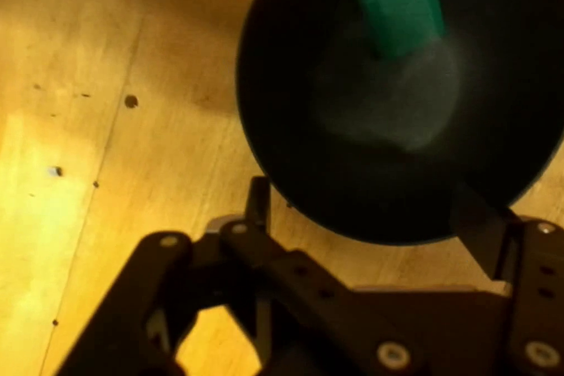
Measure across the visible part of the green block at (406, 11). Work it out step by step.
Physical span ≈ 4.7 cm
Edges: (365, 20), (440, 5)
Span in pixels = √((440 - 365)² + (20 - 5)²) = 76 px
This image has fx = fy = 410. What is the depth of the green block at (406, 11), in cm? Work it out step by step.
Depth = focal length · physical span / span in pixels = 410 · 4.7 / 76 = 25.4 cm
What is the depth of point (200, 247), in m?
0.118
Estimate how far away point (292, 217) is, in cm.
30.8
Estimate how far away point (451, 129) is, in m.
0.270
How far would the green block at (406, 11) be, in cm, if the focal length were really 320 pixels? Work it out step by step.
Depth = focal length · physical span / span in pixels = 320 · 4.7 / 76 = 19.8 cm
